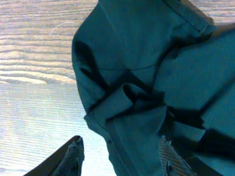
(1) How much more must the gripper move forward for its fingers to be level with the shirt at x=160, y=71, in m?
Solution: About 0.138 metres.
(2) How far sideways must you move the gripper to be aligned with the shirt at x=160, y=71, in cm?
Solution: Right by 5.4 centimetres.
